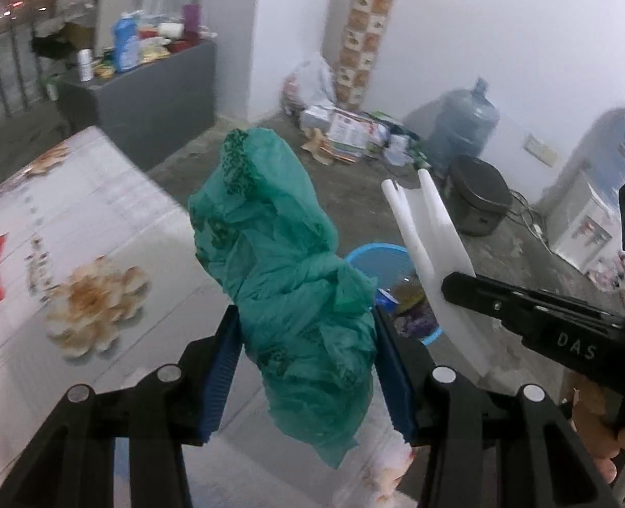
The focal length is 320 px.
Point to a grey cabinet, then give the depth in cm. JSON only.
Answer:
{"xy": [158, 93], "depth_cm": 85.6}

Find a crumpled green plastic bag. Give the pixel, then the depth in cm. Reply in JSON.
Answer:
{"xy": [286, 263], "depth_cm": 10.6}

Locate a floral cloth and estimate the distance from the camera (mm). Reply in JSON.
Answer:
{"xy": [60, 252], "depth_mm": 254}

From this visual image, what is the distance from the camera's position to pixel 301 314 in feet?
0.314

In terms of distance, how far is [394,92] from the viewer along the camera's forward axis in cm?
138.2

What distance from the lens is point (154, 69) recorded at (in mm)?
780

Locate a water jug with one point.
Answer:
(461, 124)

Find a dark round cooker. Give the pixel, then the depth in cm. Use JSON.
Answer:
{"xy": [481, 201], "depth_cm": 95.8}

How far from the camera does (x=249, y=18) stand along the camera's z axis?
936mm

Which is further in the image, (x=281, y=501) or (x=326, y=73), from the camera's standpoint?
(x=326, y=73)

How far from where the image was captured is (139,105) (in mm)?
812

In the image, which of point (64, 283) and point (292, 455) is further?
point (64, 283)

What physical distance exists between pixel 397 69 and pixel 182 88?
979mm

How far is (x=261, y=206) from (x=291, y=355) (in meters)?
0.049

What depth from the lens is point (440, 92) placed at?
1.253 metres

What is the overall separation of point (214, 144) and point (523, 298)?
123.6 cm

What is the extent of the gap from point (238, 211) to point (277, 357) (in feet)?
0.166

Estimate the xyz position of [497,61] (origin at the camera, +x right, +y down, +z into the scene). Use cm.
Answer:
(81.9, -81.6, 100.7)

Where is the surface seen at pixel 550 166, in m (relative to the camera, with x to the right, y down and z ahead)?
(1.167, -0.408, 1.170)

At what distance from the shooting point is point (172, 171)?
40.27 inches

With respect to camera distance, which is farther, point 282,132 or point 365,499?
point 282,132

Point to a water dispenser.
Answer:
(609,181)

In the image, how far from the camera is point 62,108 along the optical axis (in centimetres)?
77.1
